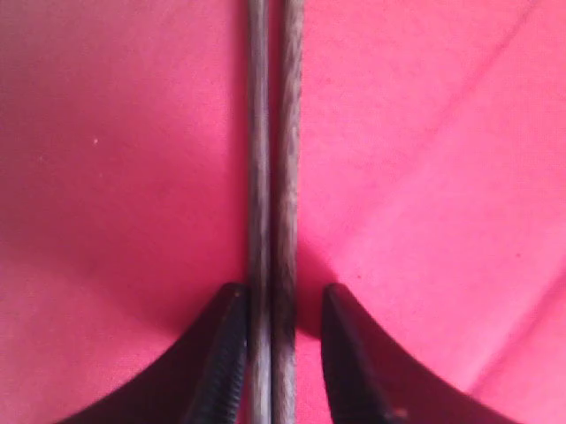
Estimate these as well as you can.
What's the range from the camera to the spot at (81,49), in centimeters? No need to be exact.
10
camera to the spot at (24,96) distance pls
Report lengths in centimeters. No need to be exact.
11
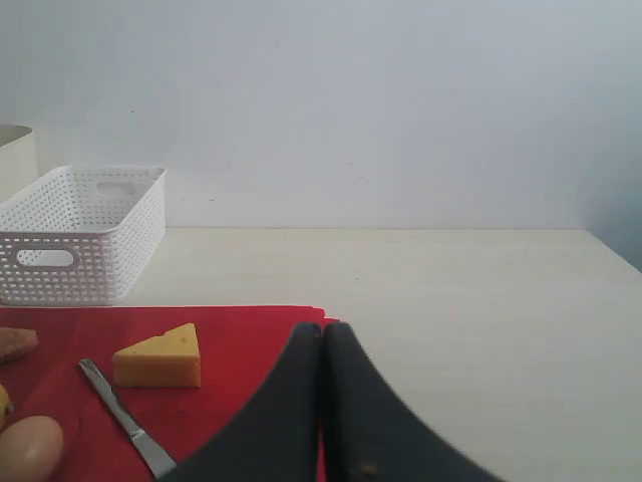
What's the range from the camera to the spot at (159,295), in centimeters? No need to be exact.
54
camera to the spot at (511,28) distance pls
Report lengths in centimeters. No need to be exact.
60
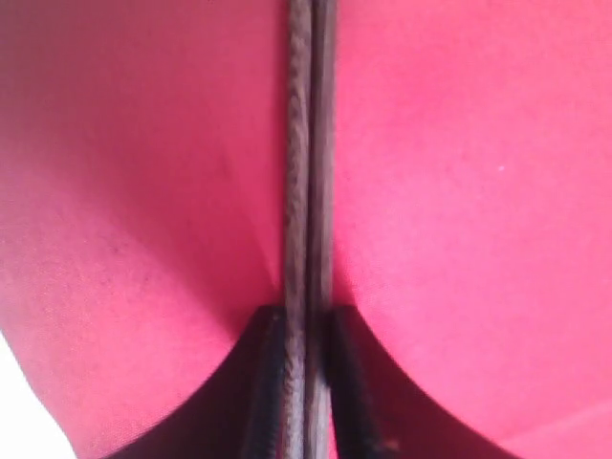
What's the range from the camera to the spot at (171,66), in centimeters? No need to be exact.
11
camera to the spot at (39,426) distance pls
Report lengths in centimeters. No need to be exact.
13
